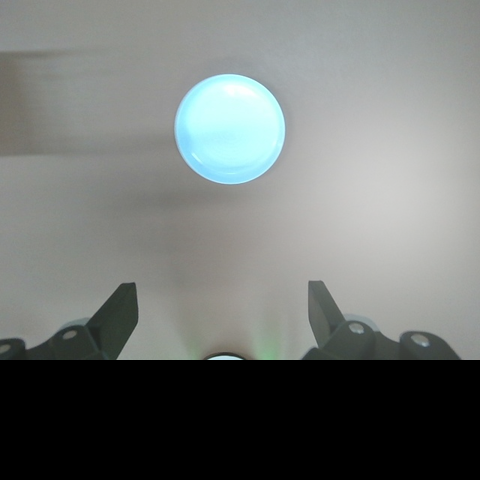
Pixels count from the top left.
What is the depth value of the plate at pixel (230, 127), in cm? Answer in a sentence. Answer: The plate at pixel (230, 127) appears at a camera distance of 50.4 centimetres.
